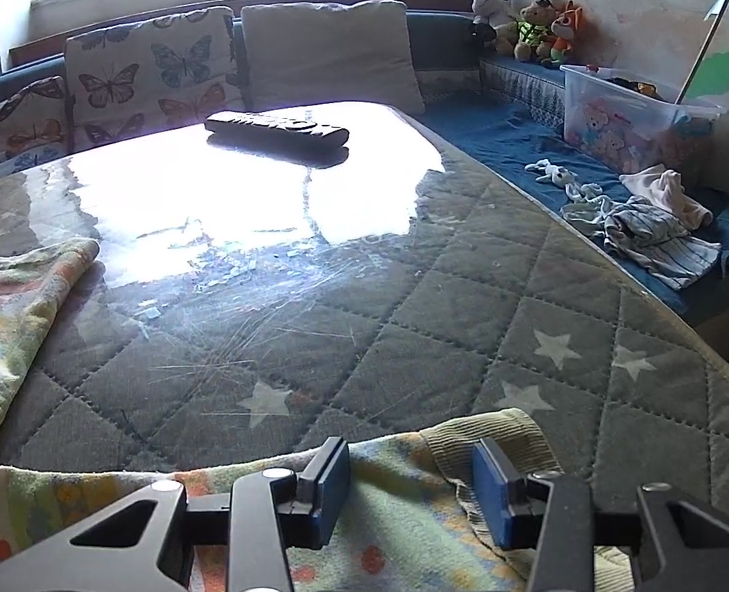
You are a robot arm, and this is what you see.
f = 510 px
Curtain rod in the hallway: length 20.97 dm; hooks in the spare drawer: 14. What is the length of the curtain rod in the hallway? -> 20.97 dm
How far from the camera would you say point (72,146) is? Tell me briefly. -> I'd say 1486 mm.
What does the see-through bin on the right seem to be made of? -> It seems to be made of clear plastic.
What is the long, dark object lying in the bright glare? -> A remote control
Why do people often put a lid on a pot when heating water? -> A lid keeps the heat in, so the water boils sooner.
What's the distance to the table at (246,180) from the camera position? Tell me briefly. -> Around 392 mm.
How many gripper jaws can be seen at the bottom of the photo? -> Two jaws
